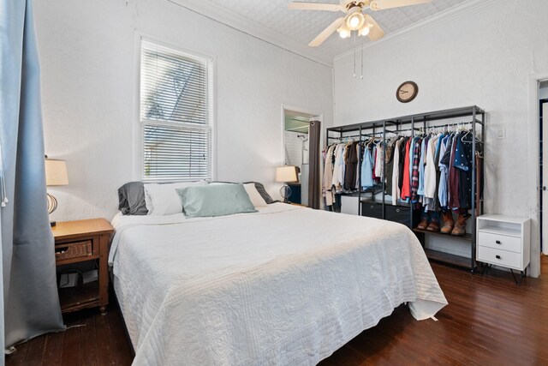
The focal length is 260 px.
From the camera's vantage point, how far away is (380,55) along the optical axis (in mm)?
4012

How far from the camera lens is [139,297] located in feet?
3.94

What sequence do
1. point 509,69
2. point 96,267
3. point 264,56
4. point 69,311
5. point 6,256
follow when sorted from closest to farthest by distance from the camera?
1. point 6,256
2. point 69,311
3. point 96,267
4. point 509,69
5. point 264,56

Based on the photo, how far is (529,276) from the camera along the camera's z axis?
2.72 m

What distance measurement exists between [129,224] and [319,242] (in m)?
1.42

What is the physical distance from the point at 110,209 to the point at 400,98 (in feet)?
12.9

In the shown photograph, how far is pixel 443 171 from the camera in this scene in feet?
9.57

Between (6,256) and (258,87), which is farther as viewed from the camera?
(258,87)

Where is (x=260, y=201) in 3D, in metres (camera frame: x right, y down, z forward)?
(-0.15, 0.21, 3.03)

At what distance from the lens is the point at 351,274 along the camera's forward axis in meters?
1.47

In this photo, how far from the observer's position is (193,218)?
7.40 ft

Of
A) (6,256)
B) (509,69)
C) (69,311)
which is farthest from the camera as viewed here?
(509,69)

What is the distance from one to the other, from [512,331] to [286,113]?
3.47 meters

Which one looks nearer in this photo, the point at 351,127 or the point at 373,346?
the point at 373,346

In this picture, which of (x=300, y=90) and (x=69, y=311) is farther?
(x=300, y=90)

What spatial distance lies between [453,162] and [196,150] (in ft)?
9.42

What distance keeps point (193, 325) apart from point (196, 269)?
8.9 inches

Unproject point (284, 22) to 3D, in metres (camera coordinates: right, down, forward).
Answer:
(0.14, -2.12, 3.47)

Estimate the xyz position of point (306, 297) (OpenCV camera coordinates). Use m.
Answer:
(0.16, 0.54, 1.24)

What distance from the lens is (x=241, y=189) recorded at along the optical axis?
271 cm

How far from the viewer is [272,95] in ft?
12.5

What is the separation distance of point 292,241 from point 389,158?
8.14 feet

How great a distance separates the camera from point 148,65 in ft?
9.27
